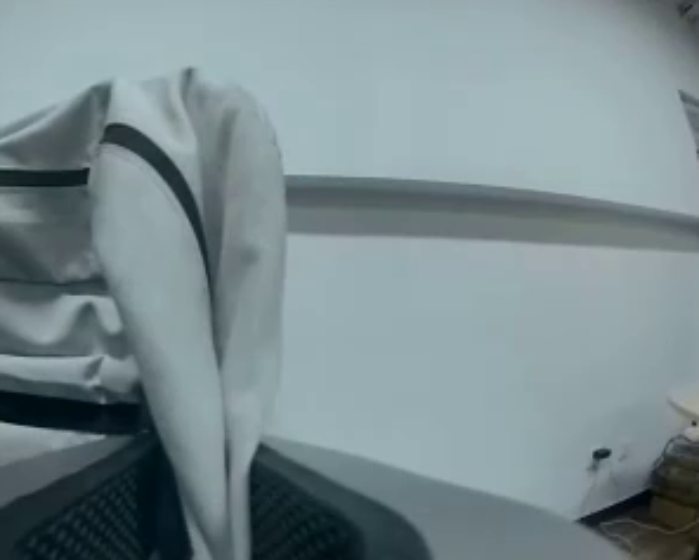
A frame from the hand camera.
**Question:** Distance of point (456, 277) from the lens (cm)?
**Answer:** Approximately 49.1 centimetres

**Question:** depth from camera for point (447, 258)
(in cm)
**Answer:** Approximately 49.0 centimetres

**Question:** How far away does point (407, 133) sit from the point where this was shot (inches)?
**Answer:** Approximately 19.5 inches

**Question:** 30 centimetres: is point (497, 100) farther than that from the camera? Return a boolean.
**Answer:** True

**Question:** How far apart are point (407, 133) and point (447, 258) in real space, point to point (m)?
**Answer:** Approximately 0.177 metres

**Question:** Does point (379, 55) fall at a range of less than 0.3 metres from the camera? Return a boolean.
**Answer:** False

